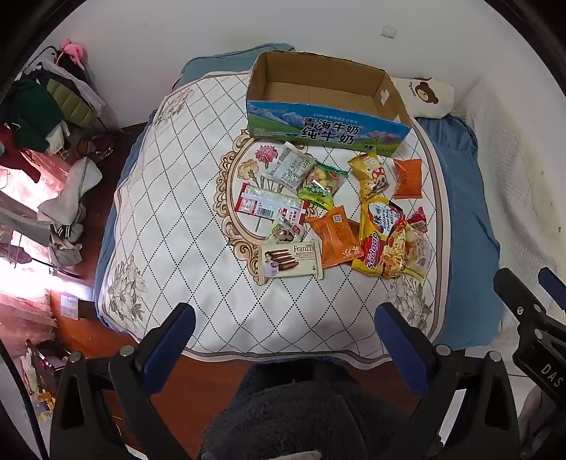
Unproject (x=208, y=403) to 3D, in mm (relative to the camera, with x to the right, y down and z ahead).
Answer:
(-452, 948, 935)

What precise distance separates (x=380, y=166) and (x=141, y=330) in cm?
59.0

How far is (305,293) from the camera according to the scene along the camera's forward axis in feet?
1.175

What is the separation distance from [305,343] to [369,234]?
231 millimetres

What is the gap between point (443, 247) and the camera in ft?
1.286

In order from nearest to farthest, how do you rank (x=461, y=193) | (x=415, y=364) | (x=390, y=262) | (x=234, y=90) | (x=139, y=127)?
1. (x=415, y=364)
2. (x=390, y=262)
3. (x=234, y=90)
4. (x=461, y=193)
5. (x=139, y=127)

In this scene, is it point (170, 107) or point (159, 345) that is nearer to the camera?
point (159, 345)

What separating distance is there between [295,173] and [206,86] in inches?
16.32

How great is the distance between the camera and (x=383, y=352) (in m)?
0.382

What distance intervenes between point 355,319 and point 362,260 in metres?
0.105

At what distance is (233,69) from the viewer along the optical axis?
951 mm

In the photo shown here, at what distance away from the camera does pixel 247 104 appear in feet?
1.020

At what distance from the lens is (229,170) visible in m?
0.403

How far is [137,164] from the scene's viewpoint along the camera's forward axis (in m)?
0.420

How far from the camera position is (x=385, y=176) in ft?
1.245

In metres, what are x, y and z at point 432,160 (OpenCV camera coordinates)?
(0.362, -0.198, 0.423)

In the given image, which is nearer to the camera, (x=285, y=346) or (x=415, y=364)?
(x=415, y=364)
